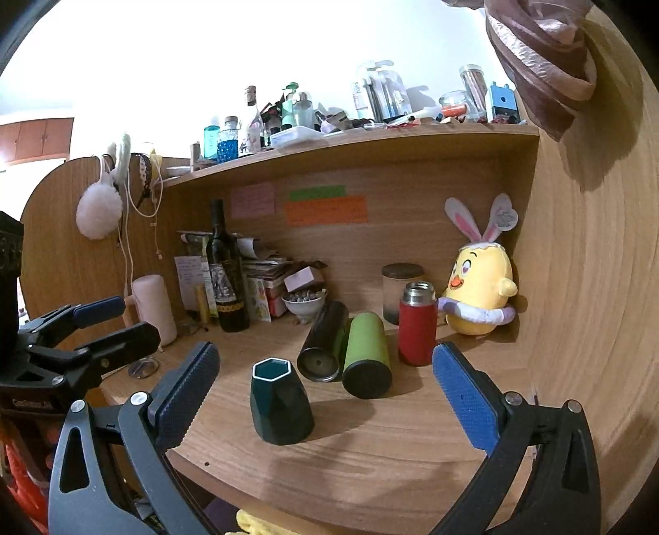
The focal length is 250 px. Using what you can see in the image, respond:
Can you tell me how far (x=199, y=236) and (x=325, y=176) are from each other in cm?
33.8

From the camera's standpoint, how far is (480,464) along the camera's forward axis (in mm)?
169

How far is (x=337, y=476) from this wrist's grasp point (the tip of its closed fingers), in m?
0.182

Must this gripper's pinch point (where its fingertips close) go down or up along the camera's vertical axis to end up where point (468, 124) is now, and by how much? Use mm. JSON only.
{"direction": "up", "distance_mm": 240}

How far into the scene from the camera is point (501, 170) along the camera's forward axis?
412 millimetres

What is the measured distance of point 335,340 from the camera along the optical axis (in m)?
0.386

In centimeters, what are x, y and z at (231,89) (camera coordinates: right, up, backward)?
(-28.9, 57.5, -59.8)

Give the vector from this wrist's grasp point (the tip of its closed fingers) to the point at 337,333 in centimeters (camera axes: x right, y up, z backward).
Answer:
(2.0, -6.3, -28.1)

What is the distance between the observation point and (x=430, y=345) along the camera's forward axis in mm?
360

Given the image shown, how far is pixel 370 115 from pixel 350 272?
372 mm

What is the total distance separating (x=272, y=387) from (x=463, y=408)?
20.0 cm

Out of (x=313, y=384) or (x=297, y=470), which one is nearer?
(x=297, y=470)

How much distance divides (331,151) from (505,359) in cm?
45.4

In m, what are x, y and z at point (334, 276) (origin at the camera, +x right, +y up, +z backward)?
(0.025, -0.008, -0.634)

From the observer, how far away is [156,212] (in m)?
0.514

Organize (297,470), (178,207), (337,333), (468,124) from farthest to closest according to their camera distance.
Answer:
(178,207) → (337,333) → (468,124) → (297,470)

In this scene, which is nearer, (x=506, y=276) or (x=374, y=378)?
(x=374, y=378)

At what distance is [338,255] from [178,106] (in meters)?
0.823

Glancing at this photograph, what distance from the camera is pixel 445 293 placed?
0.500 m

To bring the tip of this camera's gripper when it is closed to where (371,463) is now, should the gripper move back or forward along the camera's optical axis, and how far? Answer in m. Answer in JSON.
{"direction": "forward", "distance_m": 0.079}

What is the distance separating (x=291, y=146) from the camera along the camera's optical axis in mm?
356

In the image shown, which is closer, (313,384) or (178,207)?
(313,384)

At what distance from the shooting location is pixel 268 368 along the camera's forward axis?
0.268 meters

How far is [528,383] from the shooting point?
258mm

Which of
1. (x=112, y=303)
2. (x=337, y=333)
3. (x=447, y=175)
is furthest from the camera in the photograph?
(x=447, y=175)

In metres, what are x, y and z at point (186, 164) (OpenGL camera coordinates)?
(-0.383, 0.305, -0.586)

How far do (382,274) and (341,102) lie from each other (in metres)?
0.430
